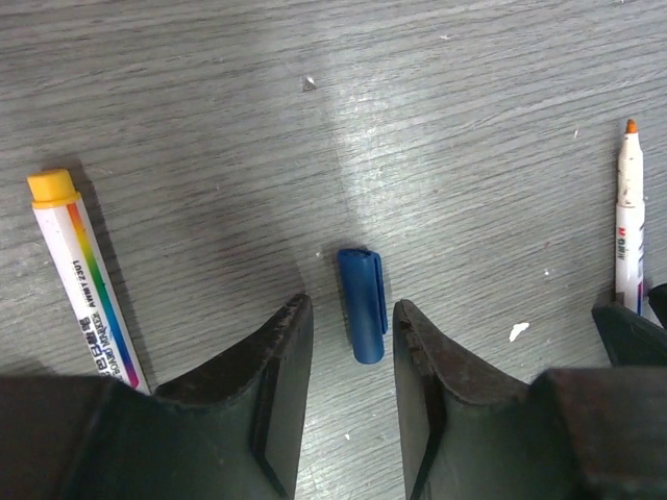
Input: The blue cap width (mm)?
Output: 13 mm, roughly.
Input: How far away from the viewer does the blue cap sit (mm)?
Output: Roughly 141 mm.
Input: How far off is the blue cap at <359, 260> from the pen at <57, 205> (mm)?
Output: The distance is about 81 mm.
